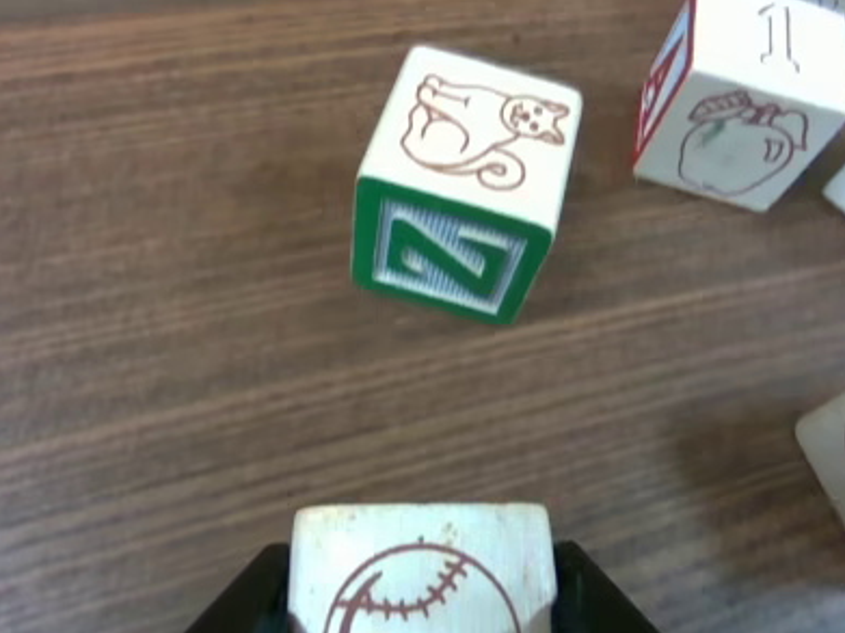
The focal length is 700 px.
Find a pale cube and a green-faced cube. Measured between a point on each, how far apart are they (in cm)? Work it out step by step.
Pale cube: pixel (422, 580), depth ≈ 8.2 cm
Green-faced cube: pixel (472, 150), depth ≈ 10.6 cm
Gap across the image ≈ 5.7 cm
Depth gap = 10.6 − 8.2 = 2.4 cm
Straight-line distance = √(gap across the image² + depth gap²) = √(5.7² + 2.4²) = 6.2 cm
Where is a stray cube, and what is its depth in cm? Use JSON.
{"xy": [750, 83], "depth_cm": 12.4}
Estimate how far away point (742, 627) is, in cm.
10.8
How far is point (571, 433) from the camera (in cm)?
12.0
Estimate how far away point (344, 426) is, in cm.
11.6
